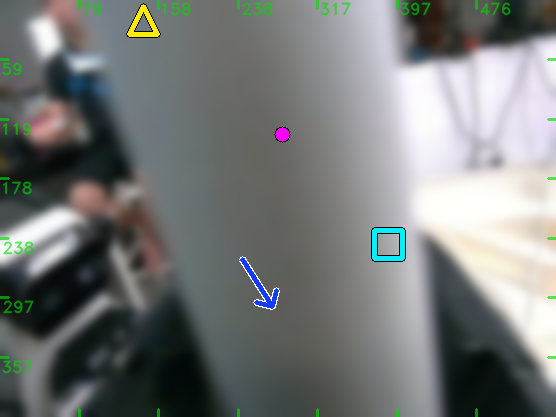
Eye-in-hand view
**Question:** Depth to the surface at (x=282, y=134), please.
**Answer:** 5.3 cm

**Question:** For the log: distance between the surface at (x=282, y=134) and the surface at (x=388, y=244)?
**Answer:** 2.6 cm

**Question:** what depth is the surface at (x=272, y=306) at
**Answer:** 6.0 cm

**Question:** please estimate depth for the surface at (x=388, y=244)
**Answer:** 6.0 cm

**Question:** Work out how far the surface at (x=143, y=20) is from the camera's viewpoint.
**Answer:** 5.0 cm

